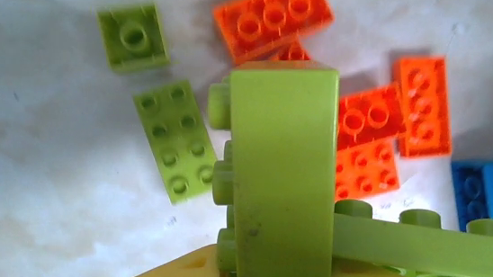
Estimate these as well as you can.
With only the camera's flash as light, would the lime green lego near (169, 113) receive less flash light than the lime green brick near (488, 270)? -> yes
When the lime green brick near (488, 270) is dragged toward the photo's centre, which side of it leads, left or right? -> left
In a NumPy image array indexed as img[row, col] with row 0 at the top, is the row index of the lime green lego near (169, 113) larger than that of the lime green brick near (488, 270)? -> no
If the frame were rotated by two half-turns, where would the lime green brick near (488, 270) sit relative to the lime green lego near (169, 113), right or left? -> right
Moving sideways, through which edge could the lime green lego near (169, 113) leave the frame after the shorter trip: right or left? -> left
